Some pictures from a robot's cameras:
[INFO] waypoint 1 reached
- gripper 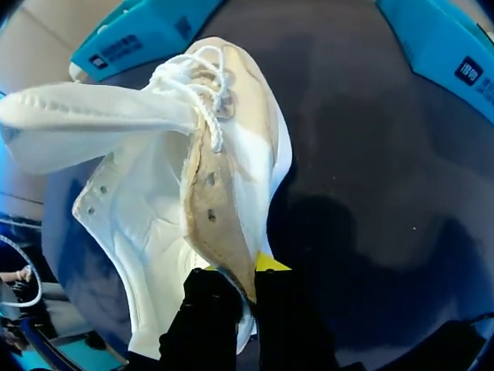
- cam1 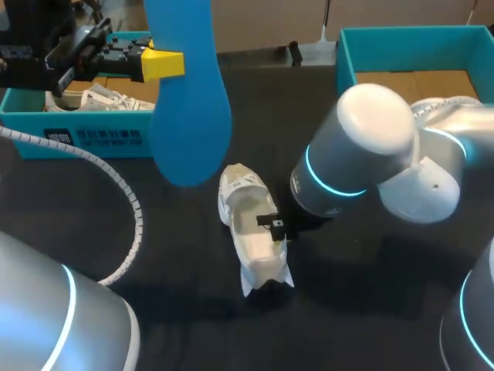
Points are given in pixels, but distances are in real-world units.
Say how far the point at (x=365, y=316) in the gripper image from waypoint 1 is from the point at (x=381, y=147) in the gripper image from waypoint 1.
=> Around 19.3 centimeters, point to point.
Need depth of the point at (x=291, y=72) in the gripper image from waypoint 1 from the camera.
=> Roughly 21.2 centimeters.
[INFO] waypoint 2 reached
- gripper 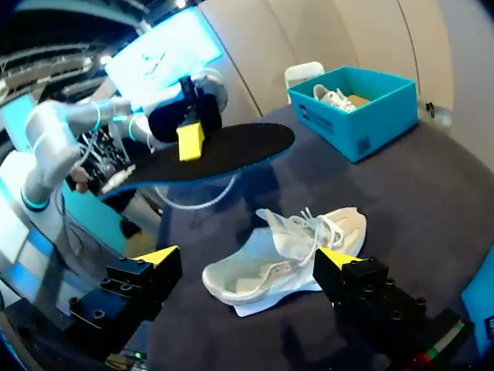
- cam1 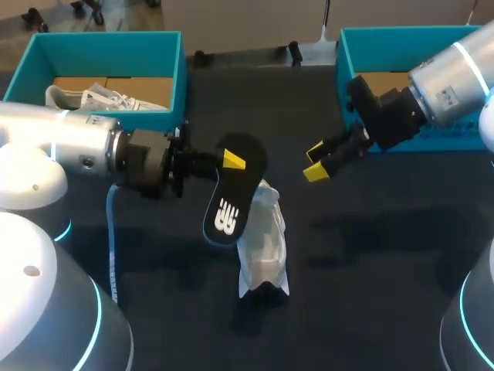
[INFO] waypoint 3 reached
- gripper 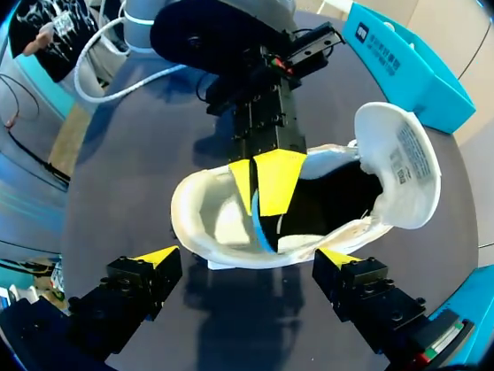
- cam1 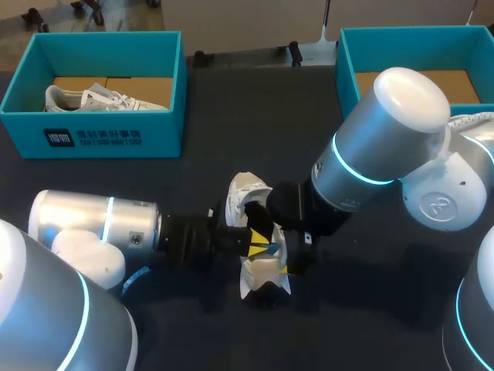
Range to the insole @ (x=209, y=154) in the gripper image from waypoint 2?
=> Close to 17.3 centimeters.
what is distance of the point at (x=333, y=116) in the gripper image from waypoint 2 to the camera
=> Roughly 39.9 centimeters.
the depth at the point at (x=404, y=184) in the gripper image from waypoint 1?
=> 15.4 centimeters or so.
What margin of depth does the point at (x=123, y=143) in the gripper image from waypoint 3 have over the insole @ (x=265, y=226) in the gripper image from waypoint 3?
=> Depth difference is 13.7 centimeters.
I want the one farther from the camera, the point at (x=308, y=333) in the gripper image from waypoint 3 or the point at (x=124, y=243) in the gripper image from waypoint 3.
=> I think the point at (x=124, y=243) in the gripper image from waypoint 3.
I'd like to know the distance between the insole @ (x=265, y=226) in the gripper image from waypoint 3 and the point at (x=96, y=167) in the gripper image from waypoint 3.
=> My estimate is 29.6 centimeters.
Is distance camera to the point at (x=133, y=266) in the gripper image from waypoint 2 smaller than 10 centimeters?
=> yes
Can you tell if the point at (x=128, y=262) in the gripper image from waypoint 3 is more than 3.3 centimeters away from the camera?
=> yes
